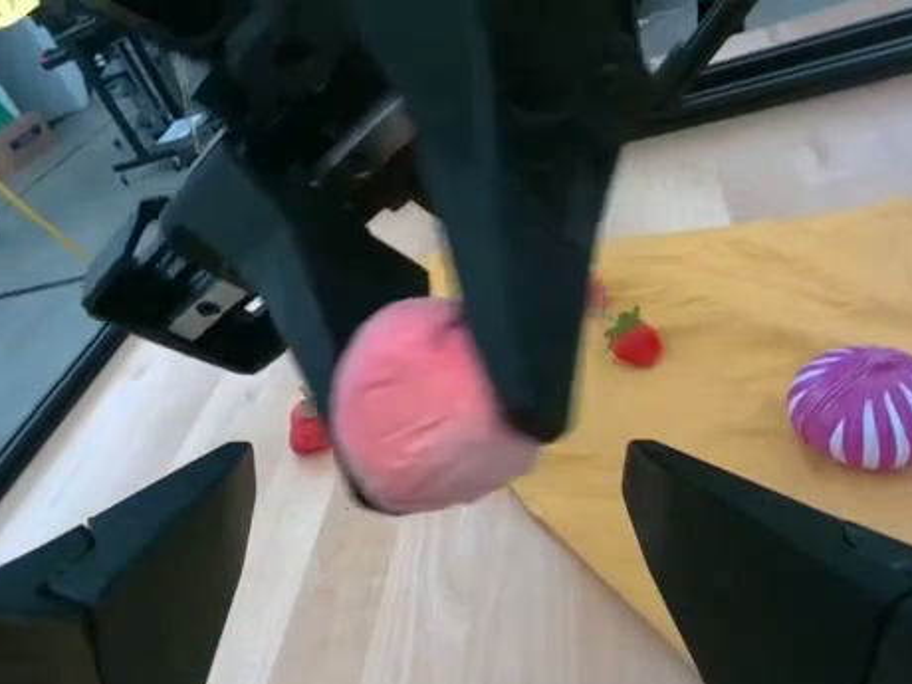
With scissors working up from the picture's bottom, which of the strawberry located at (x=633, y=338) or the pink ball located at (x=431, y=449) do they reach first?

The pink ball

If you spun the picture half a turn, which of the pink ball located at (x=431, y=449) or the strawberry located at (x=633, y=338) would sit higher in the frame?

The pink ball

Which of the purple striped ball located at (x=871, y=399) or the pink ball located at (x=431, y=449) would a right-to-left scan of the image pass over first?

The purple striped ball

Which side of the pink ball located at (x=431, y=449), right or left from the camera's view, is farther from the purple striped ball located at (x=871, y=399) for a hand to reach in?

Left

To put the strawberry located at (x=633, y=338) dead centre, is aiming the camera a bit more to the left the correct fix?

No

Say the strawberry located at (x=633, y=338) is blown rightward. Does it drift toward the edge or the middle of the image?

The edge

